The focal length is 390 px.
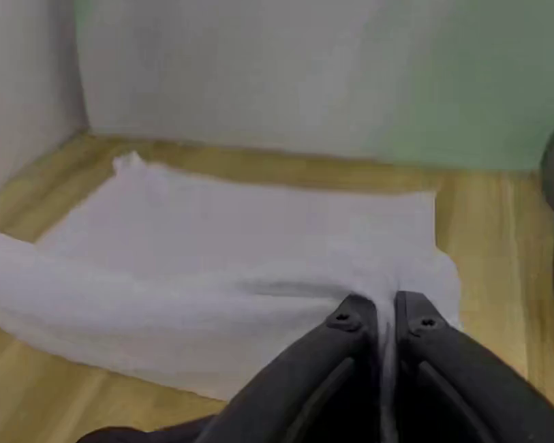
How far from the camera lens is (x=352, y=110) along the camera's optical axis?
54.3 cm

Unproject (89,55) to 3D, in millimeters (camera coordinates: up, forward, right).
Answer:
(300, 697, -400)

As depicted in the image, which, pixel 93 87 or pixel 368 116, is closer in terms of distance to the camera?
pixel 368 116

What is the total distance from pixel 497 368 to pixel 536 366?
284 mm

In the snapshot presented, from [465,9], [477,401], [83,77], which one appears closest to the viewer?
[477,401]

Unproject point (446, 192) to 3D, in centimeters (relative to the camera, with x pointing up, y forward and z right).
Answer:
(3.4, 48.6, 22.7)

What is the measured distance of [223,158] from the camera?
65.7 cm

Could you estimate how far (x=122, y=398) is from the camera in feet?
1.077

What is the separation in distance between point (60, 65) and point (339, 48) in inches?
24.94

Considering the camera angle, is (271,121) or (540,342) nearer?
(540,342)

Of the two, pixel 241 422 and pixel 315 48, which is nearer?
pixel 241 422

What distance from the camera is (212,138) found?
67.5 centimetres

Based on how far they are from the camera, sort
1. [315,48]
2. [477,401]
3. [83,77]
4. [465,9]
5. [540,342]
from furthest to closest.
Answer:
[83,77], [315,48], [465,9], [540,342], [477,401]

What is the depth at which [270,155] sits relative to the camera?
0.640 m

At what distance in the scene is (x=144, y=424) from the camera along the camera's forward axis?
302 millimetres

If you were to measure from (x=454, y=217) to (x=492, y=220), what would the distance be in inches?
1.87

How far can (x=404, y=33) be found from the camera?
1.483 ft

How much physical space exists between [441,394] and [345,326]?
1.16 inches

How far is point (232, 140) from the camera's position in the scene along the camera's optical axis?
2.170ft

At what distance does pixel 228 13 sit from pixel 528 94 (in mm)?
464

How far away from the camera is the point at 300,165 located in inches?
23.61

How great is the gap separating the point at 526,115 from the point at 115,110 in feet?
2.442

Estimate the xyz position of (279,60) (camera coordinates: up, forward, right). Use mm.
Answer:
(235, 546, -3)
